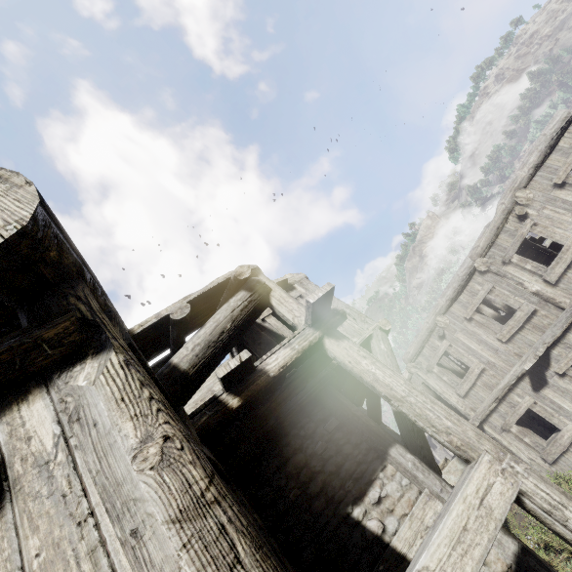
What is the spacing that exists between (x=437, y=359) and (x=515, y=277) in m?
3.63

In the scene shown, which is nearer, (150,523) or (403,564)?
(150,523)

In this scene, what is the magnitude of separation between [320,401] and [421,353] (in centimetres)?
659

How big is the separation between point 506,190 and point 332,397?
8.14 meters

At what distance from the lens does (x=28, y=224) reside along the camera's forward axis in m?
1.59

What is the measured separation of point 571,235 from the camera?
8.17m

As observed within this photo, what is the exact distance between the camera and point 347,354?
4463 mm

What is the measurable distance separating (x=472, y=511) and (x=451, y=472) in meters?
14.7

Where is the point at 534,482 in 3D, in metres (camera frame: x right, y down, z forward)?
(2.60, 2.06, 3.12)

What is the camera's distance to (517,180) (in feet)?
29.1

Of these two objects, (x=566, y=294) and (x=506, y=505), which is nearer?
(x=506, y=505)

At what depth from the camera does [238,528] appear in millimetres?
1171

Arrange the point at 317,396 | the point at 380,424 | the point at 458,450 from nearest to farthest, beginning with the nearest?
the point at 458,450, the point at 317,396, the point at 380,424

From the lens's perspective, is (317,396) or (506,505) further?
(317,396)

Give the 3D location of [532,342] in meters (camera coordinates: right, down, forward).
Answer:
(7.32, 1.68, 8.98)

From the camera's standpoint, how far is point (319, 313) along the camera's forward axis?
467cm

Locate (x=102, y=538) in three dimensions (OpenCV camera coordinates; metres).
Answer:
(-0.67, 0.93, 1.15)

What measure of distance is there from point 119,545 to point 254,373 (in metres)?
3.11

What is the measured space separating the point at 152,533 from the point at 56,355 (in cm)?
109

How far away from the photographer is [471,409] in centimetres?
1017

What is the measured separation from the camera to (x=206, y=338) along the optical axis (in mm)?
4557

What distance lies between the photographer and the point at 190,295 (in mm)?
4893

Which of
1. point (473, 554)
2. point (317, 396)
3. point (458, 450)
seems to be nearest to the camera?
point (473, 554)
